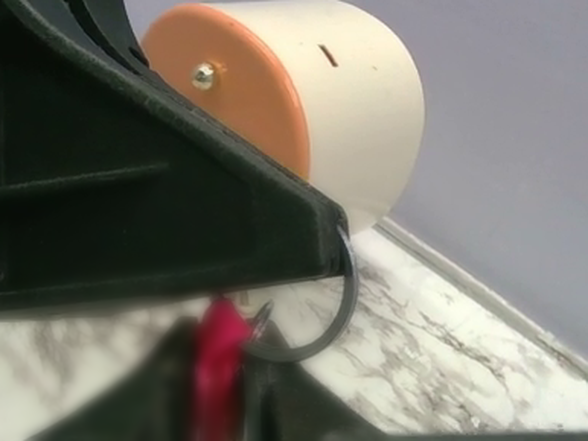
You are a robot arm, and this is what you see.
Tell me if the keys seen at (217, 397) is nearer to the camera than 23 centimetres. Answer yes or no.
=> Yes.
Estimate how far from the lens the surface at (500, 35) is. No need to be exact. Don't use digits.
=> Sixty-two centimetres.
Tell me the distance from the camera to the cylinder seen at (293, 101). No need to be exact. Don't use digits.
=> Forty-four centimetres.
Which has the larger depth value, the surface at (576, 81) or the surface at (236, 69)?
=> The surface at (576, 81).
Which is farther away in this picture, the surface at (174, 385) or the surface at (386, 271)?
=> The surface at (386, 271).
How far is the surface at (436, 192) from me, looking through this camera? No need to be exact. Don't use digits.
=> Seventy-two centimetres.
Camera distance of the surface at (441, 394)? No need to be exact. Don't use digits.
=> Fifty-four centimetres.
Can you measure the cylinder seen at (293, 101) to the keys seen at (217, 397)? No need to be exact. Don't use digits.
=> Thirty-four centimetres.
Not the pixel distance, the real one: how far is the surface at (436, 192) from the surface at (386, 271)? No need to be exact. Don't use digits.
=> Twelve centimetres.
